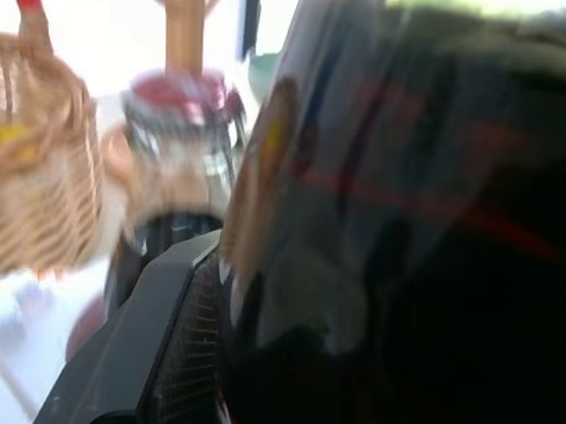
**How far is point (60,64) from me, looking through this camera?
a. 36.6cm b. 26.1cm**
a

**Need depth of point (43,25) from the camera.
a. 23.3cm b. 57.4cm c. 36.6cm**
c

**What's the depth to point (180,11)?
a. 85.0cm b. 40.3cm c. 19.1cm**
b

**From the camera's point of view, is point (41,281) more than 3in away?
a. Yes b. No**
a

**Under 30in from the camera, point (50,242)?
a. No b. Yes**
b

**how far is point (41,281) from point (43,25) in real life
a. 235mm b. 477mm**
a

